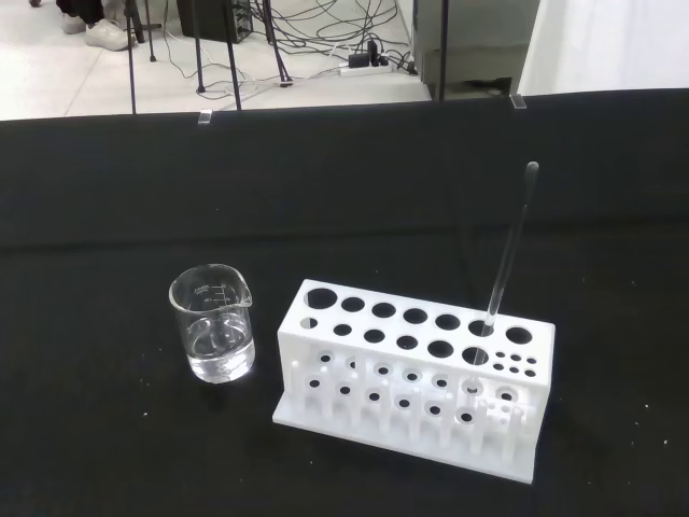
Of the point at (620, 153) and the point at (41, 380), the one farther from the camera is the point at (620, 153).
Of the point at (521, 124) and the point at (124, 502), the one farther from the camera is the point at (521, 124).
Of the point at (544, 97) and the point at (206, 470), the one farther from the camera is the point at (544, 97).
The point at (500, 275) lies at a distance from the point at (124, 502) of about 0.358 meters.
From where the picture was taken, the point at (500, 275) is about 0.526 meters away.
